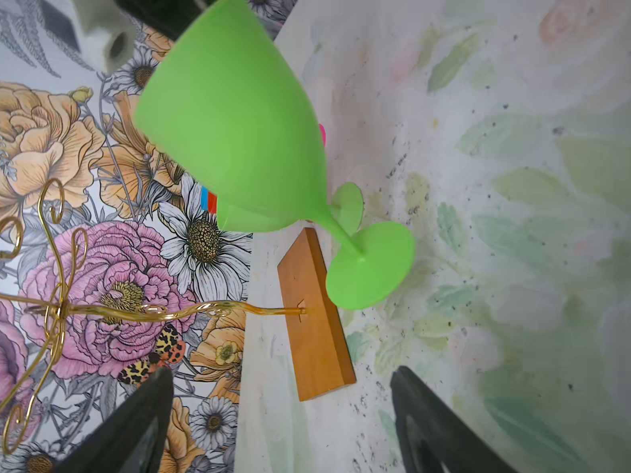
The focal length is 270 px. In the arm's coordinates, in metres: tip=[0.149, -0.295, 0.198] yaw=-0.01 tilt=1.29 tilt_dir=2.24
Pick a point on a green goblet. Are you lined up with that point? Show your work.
Green goblet: pixel (224, 112)
Going straight down, the gripper lands at: (550, 367)
Offset right in the picture ≈ 0.001 m
Offset up in the picture ≈ 0.104 m
Picture right, in the arm's axes = (cos(yaw), sin(yaw)) = (cos(-0.01), sin(-0.01)) = (1.000, -0.010)
Picture up, in the arm's axes = (-sin(yaw), cos(yaw)) = (0.010, 1.000)
Move = offset right × picture right + offset up × picture up = 0.001 × (1.000, -0.010) + 0.104 × (0.010, 1.000) = (0.002, 0.104) m
Goal = tip + move = (0.149, -0.295) + (0.002, 0.104) = (0.151, -0.191) m
Distance to move = √(0.002² + 0.104²) = 0.104 m
Lined up (within 0.02 m)? 0.104 ≥ 0.02, so no
